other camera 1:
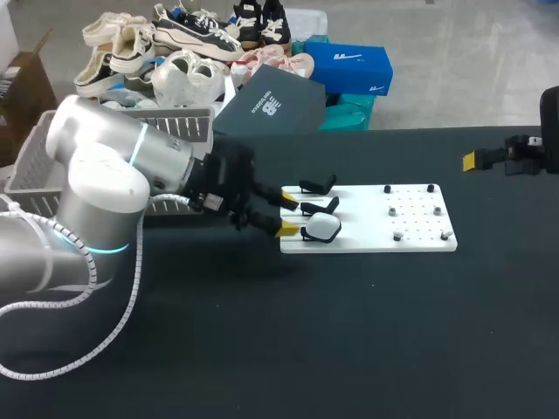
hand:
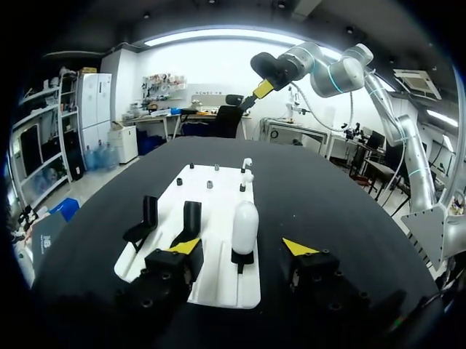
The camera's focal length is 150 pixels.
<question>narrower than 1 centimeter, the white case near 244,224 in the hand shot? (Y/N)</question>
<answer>N.</answer>
